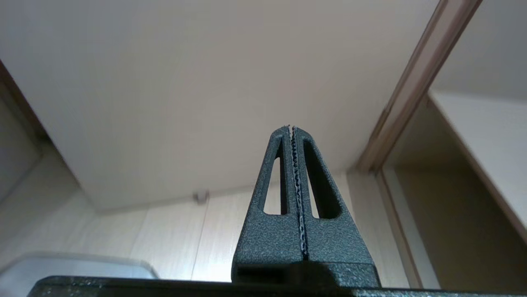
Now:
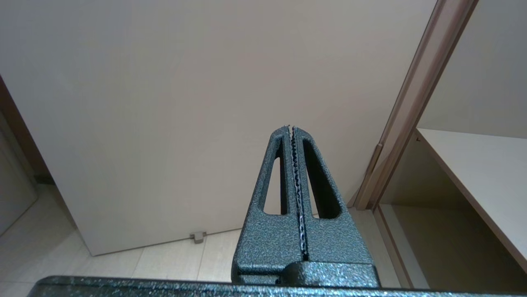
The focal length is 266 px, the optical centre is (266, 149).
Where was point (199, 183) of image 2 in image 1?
[200, 146]
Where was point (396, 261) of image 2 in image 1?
[395, 224]
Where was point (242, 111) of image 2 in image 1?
[244, 71]
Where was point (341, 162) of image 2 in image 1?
[346, 126]
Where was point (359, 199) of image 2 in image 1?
[362, 161]
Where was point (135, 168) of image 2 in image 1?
[134, 131]
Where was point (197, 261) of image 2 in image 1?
[199, 224]
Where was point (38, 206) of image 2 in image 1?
[42, 165]
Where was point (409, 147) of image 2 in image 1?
[417, 113]
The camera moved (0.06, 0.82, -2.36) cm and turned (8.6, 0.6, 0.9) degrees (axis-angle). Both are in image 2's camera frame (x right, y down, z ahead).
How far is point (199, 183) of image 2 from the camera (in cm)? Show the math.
Same point in image 1: (200, 146)
Lens distortion: small
Corrected for the turn = (200, 146) rotated by (-8.6, -0.6, -0.9) degrees = (197, 187)
Disparity in y = 187 - 183 = 4 px, too small to triangulate
Estimated depth ≈ 75.4 cm
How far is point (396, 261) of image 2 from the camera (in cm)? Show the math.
Same point in image 1: (395, 224)
Lens distortion: small
Corrected for the turn = (395, 224) rotated by (-8.6, -0.6, -0.9) degrees = (400, 267)
Disparity in y = 267 - 261 = 6 px, too small to triangulate
Estimated depth ≈ 88.3 cm
